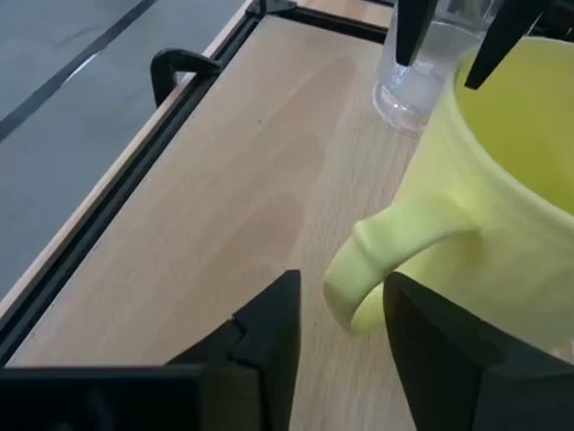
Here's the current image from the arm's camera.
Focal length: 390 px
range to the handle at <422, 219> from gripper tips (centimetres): 3
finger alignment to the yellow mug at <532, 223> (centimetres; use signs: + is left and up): [-4, +2]
